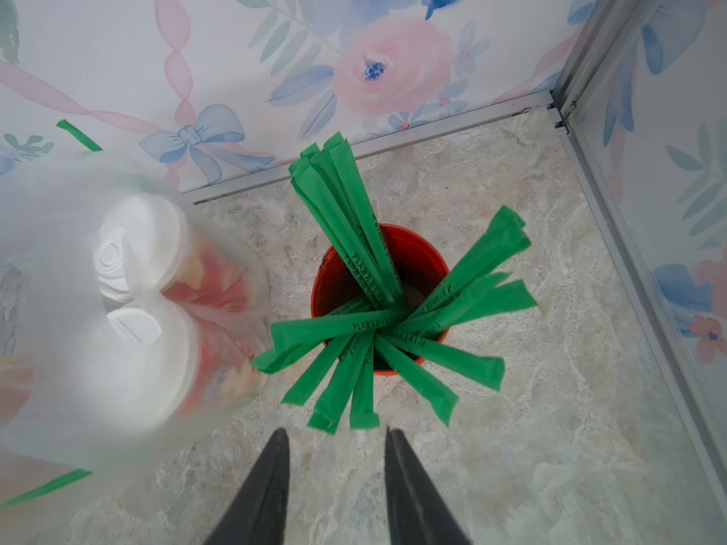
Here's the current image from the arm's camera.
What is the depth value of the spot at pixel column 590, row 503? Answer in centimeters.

30.2

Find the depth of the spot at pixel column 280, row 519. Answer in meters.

0.082

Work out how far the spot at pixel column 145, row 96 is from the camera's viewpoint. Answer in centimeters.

33.6

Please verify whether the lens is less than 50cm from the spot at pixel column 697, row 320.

Yes.

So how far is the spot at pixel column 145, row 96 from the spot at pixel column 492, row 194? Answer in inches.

16.9

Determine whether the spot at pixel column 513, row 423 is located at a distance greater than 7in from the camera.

Yes.

